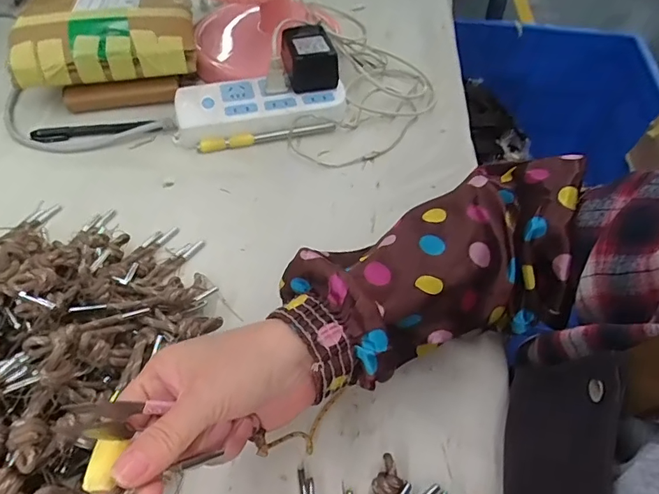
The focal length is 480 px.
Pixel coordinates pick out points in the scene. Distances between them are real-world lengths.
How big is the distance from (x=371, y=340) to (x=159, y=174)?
1.030ft

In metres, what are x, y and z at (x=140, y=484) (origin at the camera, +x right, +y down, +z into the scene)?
(-0.086, 0.108, 0.218)

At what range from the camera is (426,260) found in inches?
12.29

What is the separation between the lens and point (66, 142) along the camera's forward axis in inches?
19.97

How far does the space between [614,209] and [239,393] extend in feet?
0.806

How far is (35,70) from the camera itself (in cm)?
49.3

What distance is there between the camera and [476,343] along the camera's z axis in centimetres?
36.4

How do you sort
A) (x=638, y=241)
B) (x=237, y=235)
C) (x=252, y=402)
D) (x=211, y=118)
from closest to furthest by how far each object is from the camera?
(x=252, y=402) → (x=638, y=241) → (x=237, y=235) → (x=211, y=118)

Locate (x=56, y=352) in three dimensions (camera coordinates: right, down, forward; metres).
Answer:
(-0.159, 0.062, 0.279)

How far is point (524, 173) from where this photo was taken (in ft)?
1.120

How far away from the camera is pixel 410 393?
0.347 metres

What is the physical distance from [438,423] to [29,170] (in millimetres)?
472

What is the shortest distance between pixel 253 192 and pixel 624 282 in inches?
12.80

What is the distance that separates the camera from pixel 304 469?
1.037ft

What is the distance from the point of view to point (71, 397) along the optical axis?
0.290 meters

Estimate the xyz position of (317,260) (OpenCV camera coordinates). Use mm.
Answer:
(-7, 8, 288)

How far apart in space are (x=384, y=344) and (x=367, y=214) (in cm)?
20.1

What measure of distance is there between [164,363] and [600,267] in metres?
0.256

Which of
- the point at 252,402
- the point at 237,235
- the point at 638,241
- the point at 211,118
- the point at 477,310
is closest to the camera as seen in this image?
the point at 252,402

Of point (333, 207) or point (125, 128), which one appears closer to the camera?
point (333, 207)

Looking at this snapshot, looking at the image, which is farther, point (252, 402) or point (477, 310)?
point (477, 310)

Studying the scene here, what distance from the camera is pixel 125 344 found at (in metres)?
0.339

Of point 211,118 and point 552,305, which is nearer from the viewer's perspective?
point 552,305
